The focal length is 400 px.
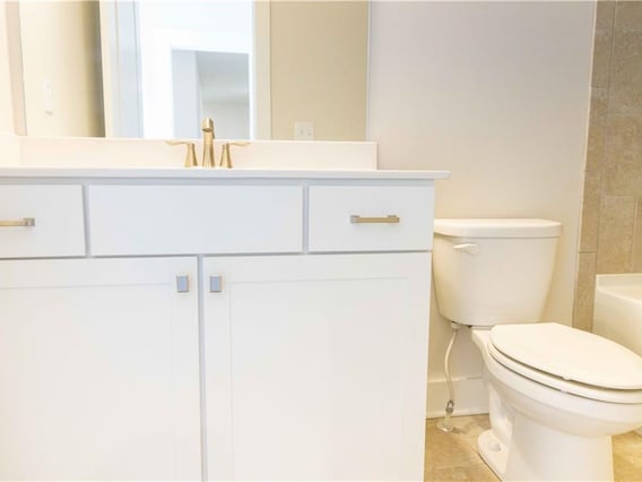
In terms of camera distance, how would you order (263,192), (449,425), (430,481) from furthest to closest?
1. (449,425)
2. (430,481)
3. (263,192)

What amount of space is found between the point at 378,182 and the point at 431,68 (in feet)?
2.57

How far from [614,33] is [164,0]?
166 centimetres

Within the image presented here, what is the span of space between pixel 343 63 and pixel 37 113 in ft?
3.27

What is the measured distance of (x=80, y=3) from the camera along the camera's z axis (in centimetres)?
124

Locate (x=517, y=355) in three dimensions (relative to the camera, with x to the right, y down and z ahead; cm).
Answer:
(51, 30, 105)

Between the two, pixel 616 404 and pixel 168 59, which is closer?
pixel 616 404

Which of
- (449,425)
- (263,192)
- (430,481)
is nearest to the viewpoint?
(263,192)

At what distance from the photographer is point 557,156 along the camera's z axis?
62.7 inches

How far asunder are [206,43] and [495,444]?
165cm

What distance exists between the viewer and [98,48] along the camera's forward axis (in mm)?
1276

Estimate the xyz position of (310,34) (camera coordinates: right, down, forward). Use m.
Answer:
(-0.04, -0.71, 1.37)

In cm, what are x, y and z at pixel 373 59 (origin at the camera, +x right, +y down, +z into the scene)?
(19, -65, 143)

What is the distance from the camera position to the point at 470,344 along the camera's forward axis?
63.6 inches

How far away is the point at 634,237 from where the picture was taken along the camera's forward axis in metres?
1.68

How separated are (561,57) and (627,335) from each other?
108 cm

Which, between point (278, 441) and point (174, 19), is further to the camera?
point (174, 19)

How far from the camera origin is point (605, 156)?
5.31 ft

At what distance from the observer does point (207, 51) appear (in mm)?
1304

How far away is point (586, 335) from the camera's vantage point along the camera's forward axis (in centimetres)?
121

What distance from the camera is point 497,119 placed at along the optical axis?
154 centimetres

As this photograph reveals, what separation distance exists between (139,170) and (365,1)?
1.05 metres

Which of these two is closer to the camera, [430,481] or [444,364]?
[430,481]
